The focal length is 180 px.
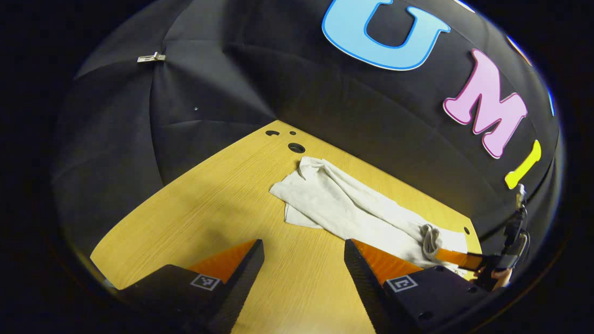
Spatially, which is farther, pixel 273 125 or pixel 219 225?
pixel 273 125

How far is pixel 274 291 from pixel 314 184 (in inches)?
11.12

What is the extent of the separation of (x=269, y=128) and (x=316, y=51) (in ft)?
1.111

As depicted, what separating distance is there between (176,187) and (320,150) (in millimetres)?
451

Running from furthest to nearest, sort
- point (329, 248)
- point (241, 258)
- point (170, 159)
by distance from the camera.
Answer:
point (170, 159)
point (329, 248)
point (241, 258)

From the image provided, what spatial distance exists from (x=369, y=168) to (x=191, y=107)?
2.323ft

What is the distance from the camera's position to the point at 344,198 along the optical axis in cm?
38.3

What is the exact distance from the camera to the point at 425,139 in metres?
0.417

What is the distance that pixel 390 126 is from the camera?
45.3cm

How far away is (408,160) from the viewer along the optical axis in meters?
0.501

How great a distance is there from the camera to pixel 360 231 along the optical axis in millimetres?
326

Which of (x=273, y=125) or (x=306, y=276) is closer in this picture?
(x=306, y=276)

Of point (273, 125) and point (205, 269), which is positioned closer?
point (205, 269)

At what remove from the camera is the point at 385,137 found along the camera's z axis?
0.488 metres

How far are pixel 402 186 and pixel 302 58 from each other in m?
0.598

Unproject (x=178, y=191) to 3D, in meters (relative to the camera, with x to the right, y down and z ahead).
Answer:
(-0.229, 0.054, 0.271)

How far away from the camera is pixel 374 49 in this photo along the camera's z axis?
300mm

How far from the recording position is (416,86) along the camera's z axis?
1.063ft

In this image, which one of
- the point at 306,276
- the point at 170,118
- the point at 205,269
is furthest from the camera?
the point at 170,118

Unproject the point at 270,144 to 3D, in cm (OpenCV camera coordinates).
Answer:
(-8.0, -7.6, 51.1)

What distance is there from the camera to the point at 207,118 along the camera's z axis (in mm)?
578

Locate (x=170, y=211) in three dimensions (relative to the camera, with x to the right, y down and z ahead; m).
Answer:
(-0.224, 0.089, 0.233)

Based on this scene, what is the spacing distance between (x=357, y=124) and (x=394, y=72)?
0.225m
